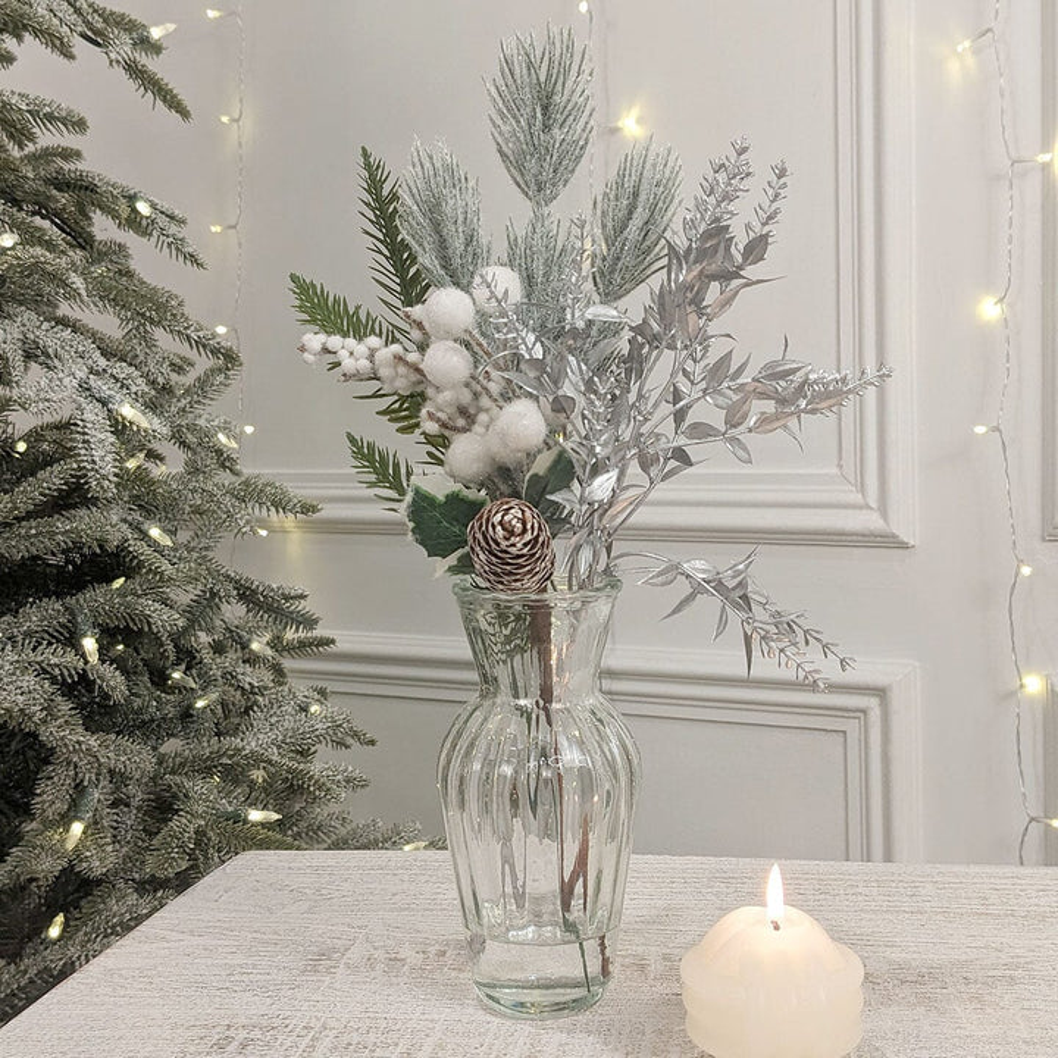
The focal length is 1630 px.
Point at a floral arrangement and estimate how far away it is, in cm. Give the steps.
Location: (565, 354)
Endpoints: (503, 46), (750, 663)
Size in pixels = √((750 − 503)² + (663 − 46)²) = 665 px
Real size ≈ 31.6 cm
Distance from the camera = focal length × real size / size in pixels = 1630 × 31.6 / 665 = 77.5 cm
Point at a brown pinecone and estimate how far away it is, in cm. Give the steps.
Location: (512, 547)
Endpoints: (491, 503), (532, 591)
Size in pixels = √((532 − 491)² + (591 − 503)²) = 97 px
Real size ≈ 4.4 cm
Distance from the camera = focal length × real size / size in pixels = 1630 × 4.4 / 97 = 73.9 cm
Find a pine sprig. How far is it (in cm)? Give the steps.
Location: (388, 240)
Endpoints: (366, 147), (404, 331)
Size in pixels = √((404 − 366)² + (331 − 147)²) = 188 px
Real size ≈ 10.2 cm
Distance from the camera = focal length × real size / size in pixels = 1630 × 10.2 / 188 = 88.4 cm
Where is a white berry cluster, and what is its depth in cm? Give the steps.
Location: (448, 378)
Endpoints: (307, 334), (531, 454)
Size in pixels = √((531 − 307)² + (454 − 334)²) = 254 px
Real size ≈ 12.0 cm
Distance from the camera = focal length × real size / size in pixels = 1630 × 12.0 / 254 = 77.0 cm
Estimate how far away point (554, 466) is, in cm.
77.2
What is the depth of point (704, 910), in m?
0.90
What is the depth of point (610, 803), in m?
0.79
